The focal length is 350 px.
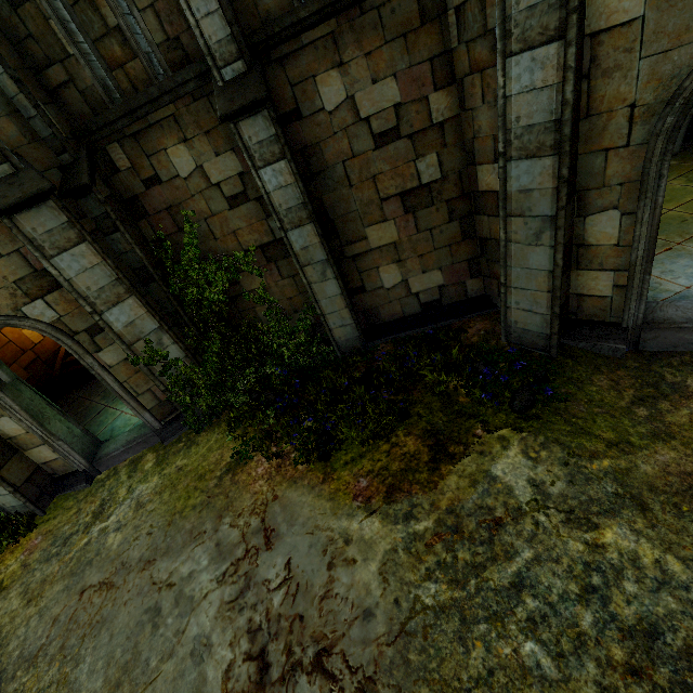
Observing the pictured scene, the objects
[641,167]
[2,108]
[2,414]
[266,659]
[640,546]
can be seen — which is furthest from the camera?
[2,414]

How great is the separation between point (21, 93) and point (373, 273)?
678cm

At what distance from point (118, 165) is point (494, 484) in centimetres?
862

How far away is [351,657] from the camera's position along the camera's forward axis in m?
3.88

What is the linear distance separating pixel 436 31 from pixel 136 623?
997 cm

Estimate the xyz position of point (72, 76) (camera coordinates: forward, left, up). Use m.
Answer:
(5.95, 4.71, 4.64)

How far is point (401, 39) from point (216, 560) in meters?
8.63

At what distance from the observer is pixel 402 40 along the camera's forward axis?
5438 millimetres

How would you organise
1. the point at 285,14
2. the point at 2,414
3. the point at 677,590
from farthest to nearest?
1. the point at 2,414
2. the point at 285,14
3. the point at 677,590

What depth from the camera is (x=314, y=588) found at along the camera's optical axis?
15.0 ft

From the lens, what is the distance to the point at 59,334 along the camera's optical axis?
6.79m

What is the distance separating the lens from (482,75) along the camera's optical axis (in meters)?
5.24

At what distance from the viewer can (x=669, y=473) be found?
427 cm

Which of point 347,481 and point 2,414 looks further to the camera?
point 2,414

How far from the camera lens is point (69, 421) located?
815cm

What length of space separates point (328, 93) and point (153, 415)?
7.63 metres

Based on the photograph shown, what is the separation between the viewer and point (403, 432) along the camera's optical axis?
5.92 metres

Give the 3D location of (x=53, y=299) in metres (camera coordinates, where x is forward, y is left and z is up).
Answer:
(6.67, 5.64, 0.91)

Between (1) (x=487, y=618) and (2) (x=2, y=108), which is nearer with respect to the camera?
(1) (x=487, y=618)

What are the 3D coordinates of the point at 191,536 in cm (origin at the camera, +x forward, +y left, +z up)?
(587, 263, -322)

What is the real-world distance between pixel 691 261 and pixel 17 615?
1374 cm

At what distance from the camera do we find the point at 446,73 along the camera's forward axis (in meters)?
5.62
